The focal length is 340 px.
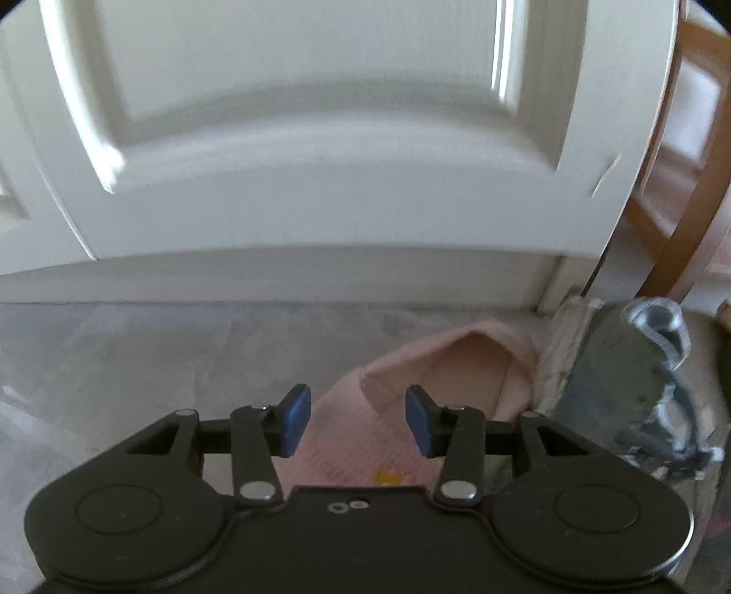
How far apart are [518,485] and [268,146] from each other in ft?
0.487

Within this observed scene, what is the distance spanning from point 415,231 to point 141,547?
6.88 inches

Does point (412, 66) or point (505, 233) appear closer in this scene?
point (412, 66)

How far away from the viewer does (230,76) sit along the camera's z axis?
101mm

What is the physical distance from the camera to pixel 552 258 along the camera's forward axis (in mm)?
194

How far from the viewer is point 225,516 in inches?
1.88

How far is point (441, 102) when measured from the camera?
11.2 cm

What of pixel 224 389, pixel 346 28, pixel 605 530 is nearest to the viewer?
pixel 605 530

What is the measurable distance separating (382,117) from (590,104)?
0.306ft

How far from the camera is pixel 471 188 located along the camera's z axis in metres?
0.149

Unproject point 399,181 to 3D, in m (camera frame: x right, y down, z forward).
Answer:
(0.016, -0.059, 0.149)

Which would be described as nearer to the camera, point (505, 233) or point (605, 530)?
point (605, 530)

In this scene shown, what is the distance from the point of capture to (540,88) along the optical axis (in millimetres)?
101

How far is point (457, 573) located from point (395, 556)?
10 mm

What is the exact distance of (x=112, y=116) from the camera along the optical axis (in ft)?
0.343

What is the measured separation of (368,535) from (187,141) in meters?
0.160

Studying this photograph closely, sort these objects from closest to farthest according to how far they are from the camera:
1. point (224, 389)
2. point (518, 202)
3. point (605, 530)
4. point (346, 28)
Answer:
point (605, 530) < point (346, 28) < point (518, 202) < point (224, 389)

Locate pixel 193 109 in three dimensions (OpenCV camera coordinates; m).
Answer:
(-0.073, -0.084, 0.111)

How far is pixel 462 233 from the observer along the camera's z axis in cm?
17.6

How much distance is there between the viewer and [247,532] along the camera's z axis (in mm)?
45

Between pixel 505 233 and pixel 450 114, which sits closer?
pixel 450 114

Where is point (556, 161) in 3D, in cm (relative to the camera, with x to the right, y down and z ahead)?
(9.0, -6.8, 12.8)

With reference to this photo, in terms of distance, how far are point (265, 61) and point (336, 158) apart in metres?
0.054
